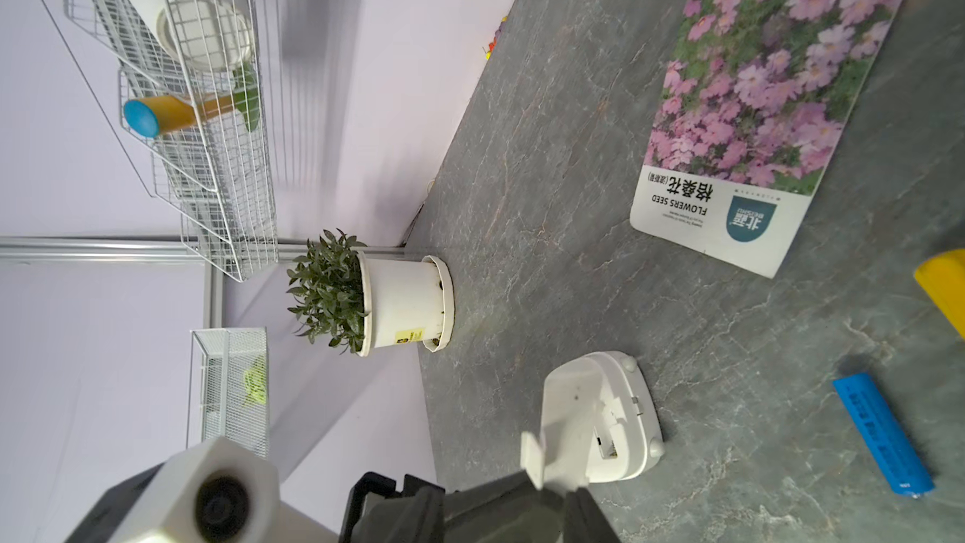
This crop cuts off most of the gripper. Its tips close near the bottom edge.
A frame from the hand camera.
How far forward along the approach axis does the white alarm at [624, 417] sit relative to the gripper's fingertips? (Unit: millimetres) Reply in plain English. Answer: The forward offset of the white alarm at [624, 417] from the gripper's fingertips along the approach axis is 137 mm.
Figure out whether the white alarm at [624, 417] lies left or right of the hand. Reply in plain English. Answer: Horizontally, the white alarm at [624, 417] is offset from the gripper to the right.
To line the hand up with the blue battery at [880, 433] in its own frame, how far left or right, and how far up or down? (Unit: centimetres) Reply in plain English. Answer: The alignment correction needed for the blue battery at [880, 433] in the gripper's own frame is 16.8 cm right and 3.2 cm down.
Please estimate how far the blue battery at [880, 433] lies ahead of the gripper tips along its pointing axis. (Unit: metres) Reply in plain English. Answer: Only counting the approach direction, the blue battery at [880, 433] is forward of the fingertip plane by 0.059 m.
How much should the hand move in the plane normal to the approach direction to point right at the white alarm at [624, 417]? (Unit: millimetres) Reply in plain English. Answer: The in-plane displacement from the gripper axis to the white alarm at [624, 417] amounts to 88 mm right and 95 mm down.
